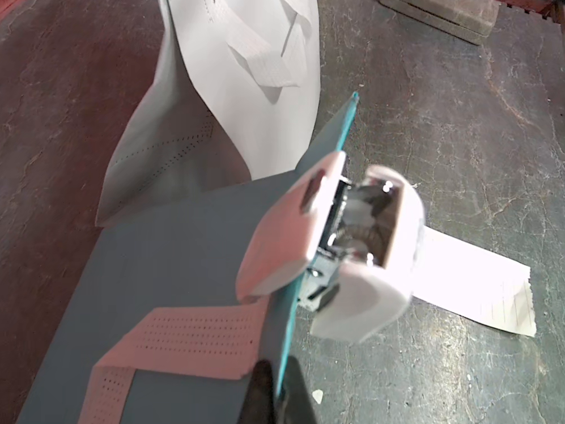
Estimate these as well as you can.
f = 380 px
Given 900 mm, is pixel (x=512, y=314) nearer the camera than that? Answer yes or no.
yes
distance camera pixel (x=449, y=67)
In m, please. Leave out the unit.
0.504
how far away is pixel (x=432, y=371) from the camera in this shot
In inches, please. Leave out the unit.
13.3
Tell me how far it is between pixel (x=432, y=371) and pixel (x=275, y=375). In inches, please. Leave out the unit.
11.4
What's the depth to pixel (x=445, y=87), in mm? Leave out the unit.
486
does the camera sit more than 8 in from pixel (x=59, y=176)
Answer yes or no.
yes
